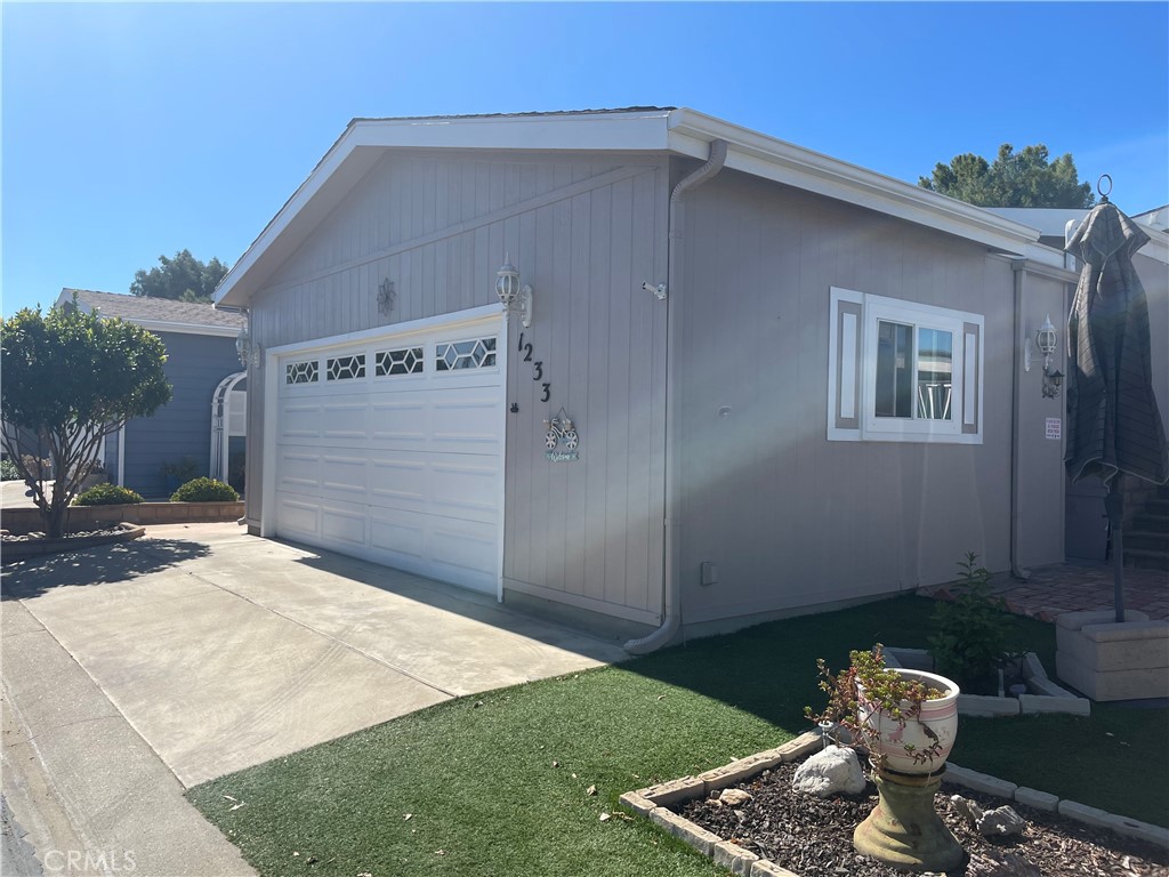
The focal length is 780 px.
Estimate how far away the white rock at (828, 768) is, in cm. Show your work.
Edges: (791, 781), (866, 781)
True span: about 28.9 cm
Span in pixels = 866 - 791 = 75 px
Depth = focal length * true span / span in pixels = 780 * 28.9 / 75 = 300.6 cm
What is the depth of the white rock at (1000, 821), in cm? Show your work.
Edges: (977, 828), (1024, 820)
True span: about 16.5 cm
Span in pixels = sqrt((1024 - 977)^2 + (828 - 820)^2) = 48 px
Depth = focal length * true span / span in pixels = 780 * 16.5 / 48 = 268.1 cm
